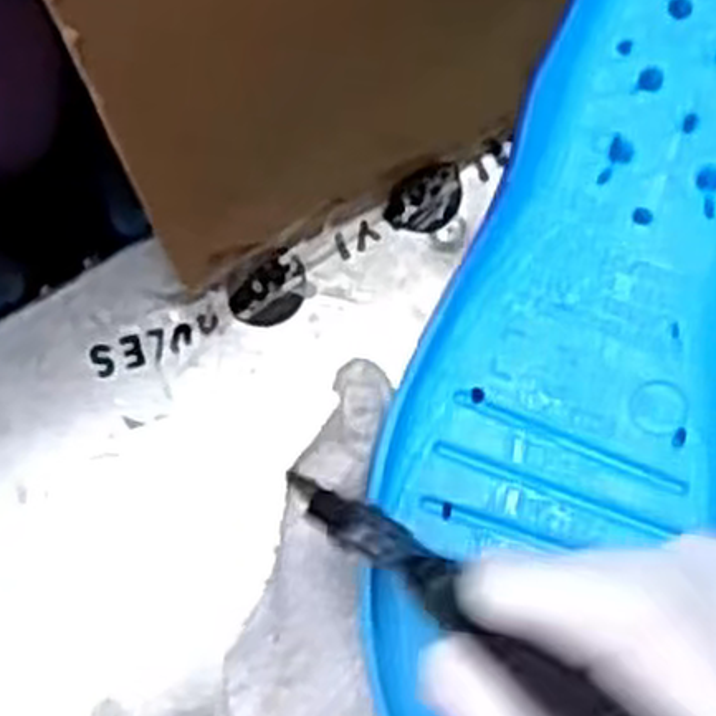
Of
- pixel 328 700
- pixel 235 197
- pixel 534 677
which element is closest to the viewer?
pixel 534 677

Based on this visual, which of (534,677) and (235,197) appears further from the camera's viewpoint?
(235,197)

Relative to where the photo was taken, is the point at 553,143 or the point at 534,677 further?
the point at 553,143

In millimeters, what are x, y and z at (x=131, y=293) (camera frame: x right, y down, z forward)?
(-91, -26, 533)

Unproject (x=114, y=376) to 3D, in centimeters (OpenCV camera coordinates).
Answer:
(-9.6, 0.7, 52.6)

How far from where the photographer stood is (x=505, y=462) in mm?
347

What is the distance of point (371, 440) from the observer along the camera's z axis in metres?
0.35

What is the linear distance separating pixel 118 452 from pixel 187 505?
0.03 meters

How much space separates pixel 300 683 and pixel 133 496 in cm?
19.6

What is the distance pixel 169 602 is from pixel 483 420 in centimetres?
21.3

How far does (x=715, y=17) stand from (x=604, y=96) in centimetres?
3.6

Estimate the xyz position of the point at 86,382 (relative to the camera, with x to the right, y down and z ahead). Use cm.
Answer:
(-10.7, 1.0, 52.5)

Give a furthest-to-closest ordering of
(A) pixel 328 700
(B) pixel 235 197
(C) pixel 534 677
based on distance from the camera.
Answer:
(B) pixel 235 197, (A) pixel 328 700, (C) pixel 534 677

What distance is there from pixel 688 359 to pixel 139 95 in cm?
17.5

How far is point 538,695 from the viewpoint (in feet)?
0.84

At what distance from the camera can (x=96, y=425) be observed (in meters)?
0.52

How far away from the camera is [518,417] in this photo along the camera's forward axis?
34.8cm

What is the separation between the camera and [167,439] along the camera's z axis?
0.52 meters

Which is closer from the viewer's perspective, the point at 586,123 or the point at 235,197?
the point at 586,123

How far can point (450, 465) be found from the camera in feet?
1.14

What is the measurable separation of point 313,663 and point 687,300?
13.4cm

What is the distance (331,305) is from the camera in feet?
1.75

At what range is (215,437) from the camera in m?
0.52
